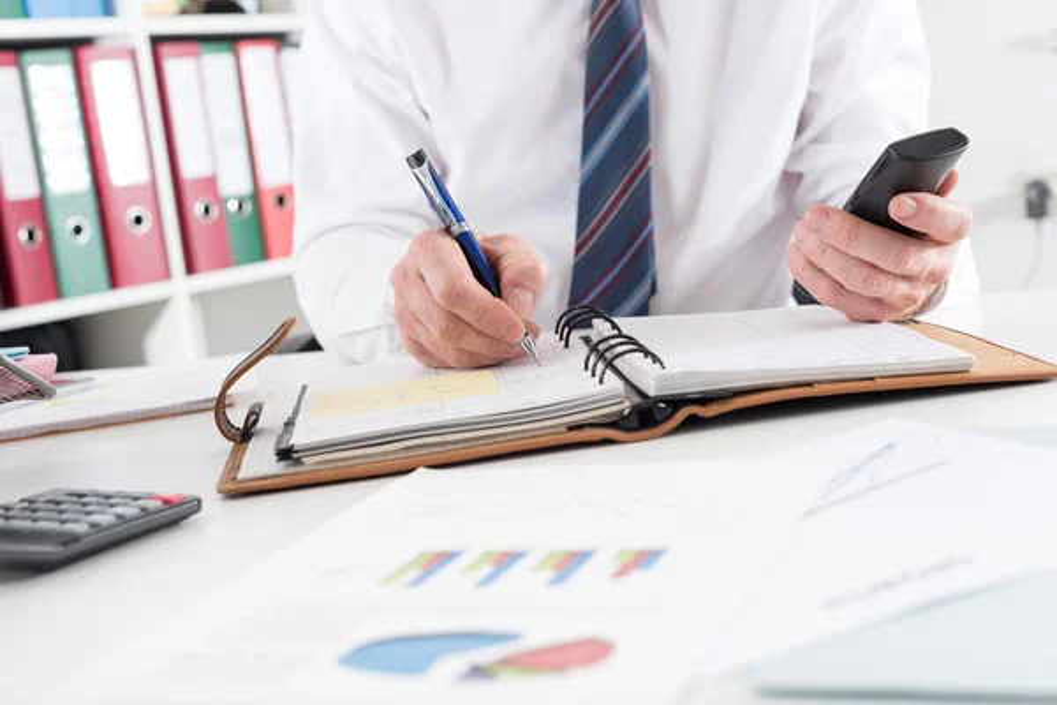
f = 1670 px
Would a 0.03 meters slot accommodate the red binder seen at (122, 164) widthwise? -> No
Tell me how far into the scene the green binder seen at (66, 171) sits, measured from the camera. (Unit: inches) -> Relative to the camera, the green binder seen at (66, 171) sits at a depth of 82.8 inches.
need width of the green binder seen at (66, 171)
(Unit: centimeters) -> For the green binder seen at (66, 171), the width is 6.3 centimeters.
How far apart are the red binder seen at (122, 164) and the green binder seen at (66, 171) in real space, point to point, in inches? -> The red binder seen at (122, 164) and the green binder seen at (66, 171) sit about 3.4 inches from each other.
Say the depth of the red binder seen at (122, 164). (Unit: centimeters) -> From the lens, the red binder seen at (122, 164) is about 216.6 centimeters away.
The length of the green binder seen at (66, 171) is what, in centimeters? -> At full length, the green binder seen at (66, 171) measures close to 31.0 centimeters.
